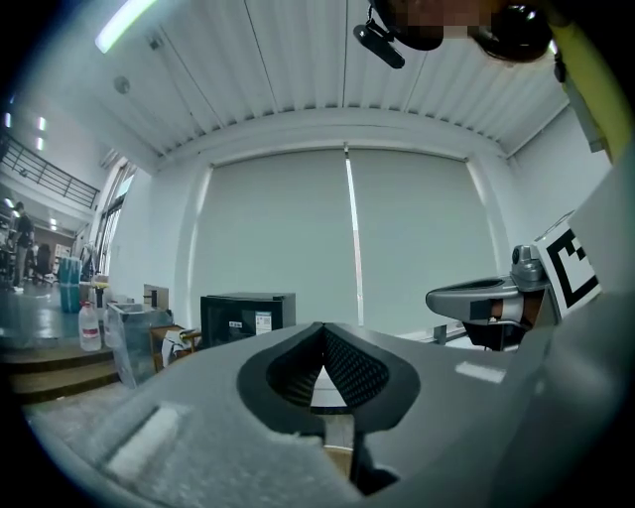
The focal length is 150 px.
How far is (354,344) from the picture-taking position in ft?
0.251

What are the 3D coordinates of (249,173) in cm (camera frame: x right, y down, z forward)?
(-80.1, -89.0, 150.7)

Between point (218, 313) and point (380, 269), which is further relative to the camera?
point (380, 269)

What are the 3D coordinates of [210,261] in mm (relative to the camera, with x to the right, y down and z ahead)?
(-1114, 108, 1335)

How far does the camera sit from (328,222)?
1323 millimetres

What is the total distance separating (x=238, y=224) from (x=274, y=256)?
525 mm

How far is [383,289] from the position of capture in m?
1.181

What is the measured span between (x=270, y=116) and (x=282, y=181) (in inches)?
32.25

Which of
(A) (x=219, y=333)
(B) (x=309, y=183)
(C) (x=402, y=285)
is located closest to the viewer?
(A) (x=219, y=333)

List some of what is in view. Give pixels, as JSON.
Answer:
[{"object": "red label", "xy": [90, 331]}]

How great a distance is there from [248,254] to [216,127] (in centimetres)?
168.0

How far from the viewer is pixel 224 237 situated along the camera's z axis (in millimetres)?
1373

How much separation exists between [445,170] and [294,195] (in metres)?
1.838

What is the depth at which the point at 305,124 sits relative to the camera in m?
1.301

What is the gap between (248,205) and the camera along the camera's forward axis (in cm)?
142.0

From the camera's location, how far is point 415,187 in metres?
1.343

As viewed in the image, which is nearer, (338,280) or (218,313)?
(218,313)

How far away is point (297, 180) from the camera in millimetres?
1435
